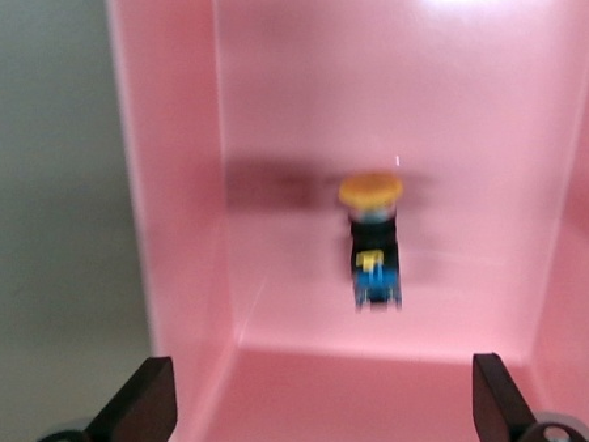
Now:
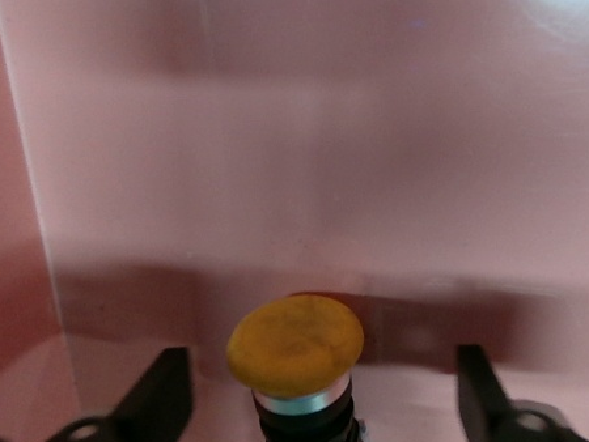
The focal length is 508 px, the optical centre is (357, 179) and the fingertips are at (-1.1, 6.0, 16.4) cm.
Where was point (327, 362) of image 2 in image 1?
[387, 194]
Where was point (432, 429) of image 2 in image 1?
[431, 248]
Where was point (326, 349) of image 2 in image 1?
[386, 188]
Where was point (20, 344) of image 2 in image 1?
[213, 212]
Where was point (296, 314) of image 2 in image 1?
[368, 177]
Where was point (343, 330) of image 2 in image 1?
[392, 182]
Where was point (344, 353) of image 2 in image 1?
[394, 195]
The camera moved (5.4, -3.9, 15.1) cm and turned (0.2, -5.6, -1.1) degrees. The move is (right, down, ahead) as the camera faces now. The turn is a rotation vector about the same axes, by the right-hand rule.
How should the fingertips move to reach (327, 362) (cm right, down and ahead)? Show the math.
Match in image 1: (387, 194)
Lens distortion: small
Without the rotation = (387, 194) rotated by (-0.2, 5.6, 1.1) degrees = (437, 197)
Parallax in y = 197 - 362 = -165 px
Pixels from centre = 197 - 179 = 18 px
Depth = (focal length * move down - pixels from centre * move ahead) / parallax = (508 * (-3.9) - 18 * 15.1) / (-165) = (-1981.2 - 271.8) / (-165) = -2253 / (-165) = 13.7 cm
Right of the camera = (x - centre x) * depth / focal length = (327 - 357) * 13.7 / 508 = -0.8 cm
Down from the camera = (y - centre y) * depth / focal length = (362 - 179) * 13.7 / 508 = 4.9 cm
From the fingertips = (right, down, depth) - fingertips = (-0.8, 4.9, 13.7) - (-1.1, 6.0, 16.4) = (0.3, -1.1, -2.7) cm
Between the fingers? maybe
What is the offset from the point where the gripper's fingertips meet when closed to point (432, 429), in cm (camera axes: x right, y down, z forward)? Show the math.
Match in image 1: (431, 248)
Lens distortion: small
Without the rotation = (431, 248) rotated by (-0.2, 5.6, 1.1) degrees = (481, 253)
Parallax in y = 253 - 429 = -176 px
Pixels from centre = 253 - 179 = 74 px
Depth = (focal length * move down - pixels from centre * move ahead) / parallax = (508 * (-3.9) - 74 * 15.1) / (-176) = (-1981.2 - 1117.4) / (-176) = -3098.6 / (-176) = 17.6 cm
Right of the camera = (x - centre x) * depth / focal length = (432 - 357) * 17.6 / 508 = 2.6 cm
Down from the camera = (y - centre y) * depth / focal length = (429 - 179) * 17.6 / 508 = 8.7 cm
From the fingertips = (right, down, depth) - fingertips = (2.6, 8.7, 17.6) - (-1.1, 6.0, 16.4) = (3.7, 2.7, 1.2) cm
Between the fingers? no
